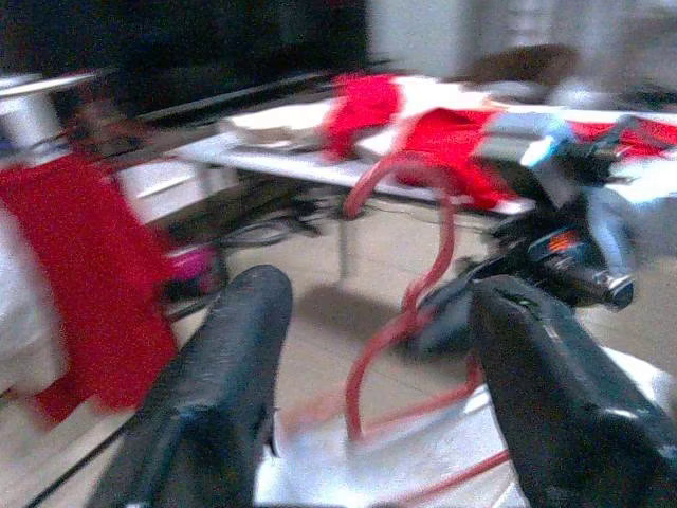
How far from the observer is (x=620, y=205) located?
23.6 centimetres

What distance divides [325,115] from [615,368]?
34.80 inches

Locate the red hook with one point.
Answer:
(445, 235)

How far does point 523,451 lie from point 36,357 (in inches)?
36.74

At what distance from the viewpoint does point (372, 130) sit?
32.45 inches

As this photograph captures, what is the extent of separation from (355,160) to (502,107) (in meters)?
0.317

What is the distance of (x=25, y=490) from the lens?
0.975 meters

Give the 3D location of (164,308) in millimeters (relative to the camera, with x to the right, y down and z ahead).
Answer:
(-371, 110, 906)

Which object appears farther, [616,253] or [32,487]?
[32,487]

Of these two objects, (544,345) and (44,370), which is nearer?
(544,345)

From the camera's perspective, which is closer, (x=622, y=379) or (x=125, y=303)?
(x=622, y=379)

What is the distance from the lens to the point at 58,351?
84.6cm

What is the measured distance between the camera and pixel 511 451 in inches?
3.12

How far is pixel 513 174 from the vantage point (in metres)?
0.221

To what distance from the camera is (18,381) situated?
2.692 ft

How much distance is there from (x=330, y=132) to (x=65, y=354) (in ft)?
2.275

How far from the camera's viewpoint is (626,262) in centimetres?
23.1

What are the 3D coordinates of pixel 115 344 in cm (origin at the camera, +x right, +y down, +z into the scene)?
(-46.0, 18.0, 87.9)
